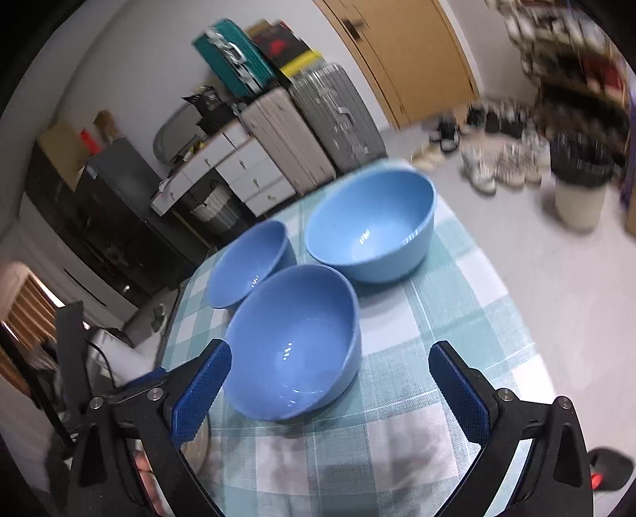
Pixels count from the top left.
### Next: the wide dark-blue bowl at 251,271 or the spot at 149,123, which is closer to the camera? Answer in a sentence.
Comparing the wide dark-blue bowl at 251,271 with the spot at 149,123, the nearer to the camera is the wide dark-blue bowl at 251,271.

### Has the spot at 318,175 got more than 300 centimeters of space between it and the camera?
nope

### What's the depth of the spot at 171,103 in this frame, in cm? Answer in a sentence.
From the viewpoint of this photo, the spot at 171,103 is 128.0 centimeters away.

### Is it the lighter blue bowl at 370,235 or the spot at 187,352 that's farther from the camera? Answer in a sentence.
Measured from the camera, the farther of the lighter blue bowl at 370,235 and the spot at 187,352 is the spot at 187,352.

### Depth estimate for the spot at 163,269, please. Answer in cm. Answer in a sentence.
The camera is separated from the spot at 163,269 by 186.7 centimeters.

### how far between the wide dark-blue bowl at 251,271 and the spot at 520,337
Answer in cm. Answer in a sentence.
The 3D distance between the wide dark-blue bowl at 251,271 and the spot at 520,337 comes to 42.6 centimeters.

